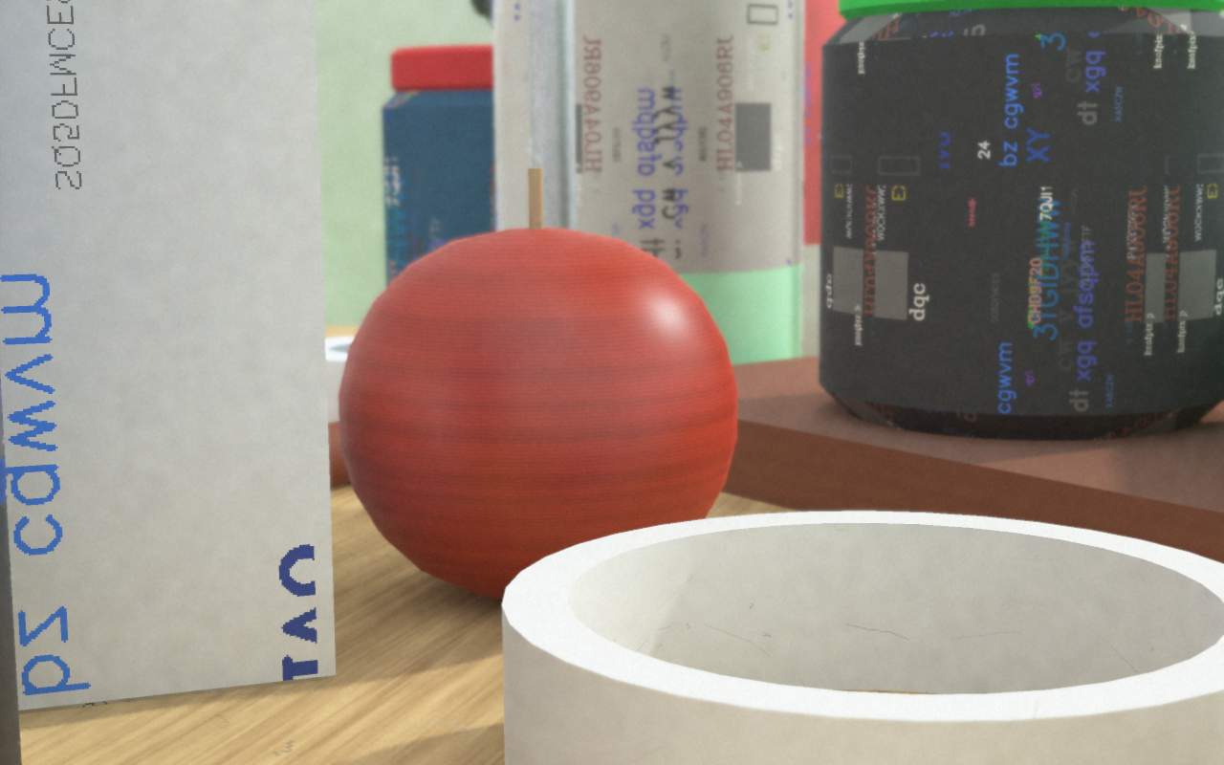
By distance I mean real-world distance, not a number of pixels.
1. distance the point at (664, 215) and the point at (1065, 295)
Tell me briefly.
Close to 15.1 centimetres.
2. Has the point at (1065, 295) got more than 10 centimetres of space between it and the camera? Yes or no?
Yes
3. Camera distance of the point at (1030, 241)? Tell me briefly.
34.0 centimetres or so.
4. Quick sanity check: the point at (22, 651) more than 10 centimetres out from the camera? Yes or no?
Yes
